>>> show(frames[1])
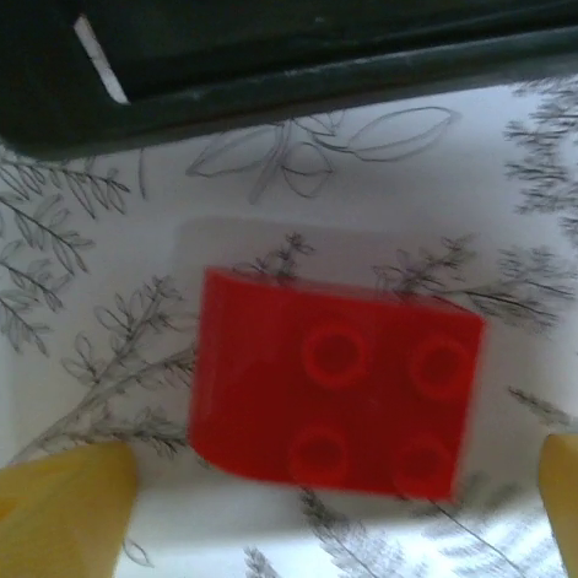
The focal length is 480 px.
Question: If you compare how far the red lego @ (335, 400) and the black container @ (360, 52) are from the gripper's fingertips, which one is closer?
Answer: The red lego

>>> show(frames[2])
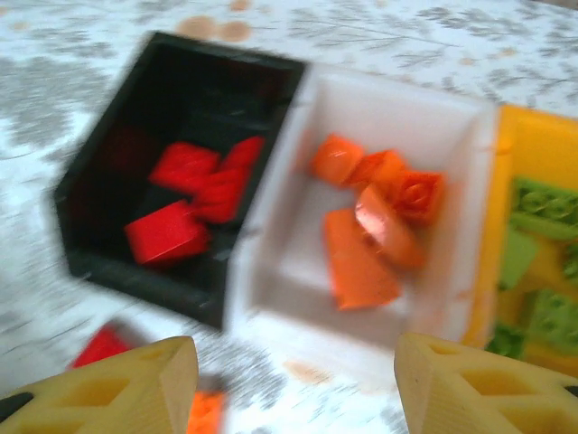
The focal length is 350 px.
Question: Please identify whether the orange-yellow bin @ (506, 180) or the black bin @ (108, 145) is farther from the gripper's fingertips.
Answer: The black bin

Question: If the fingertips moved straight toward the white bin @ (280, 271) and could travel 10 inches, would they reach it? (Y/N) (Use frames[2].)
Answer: Y

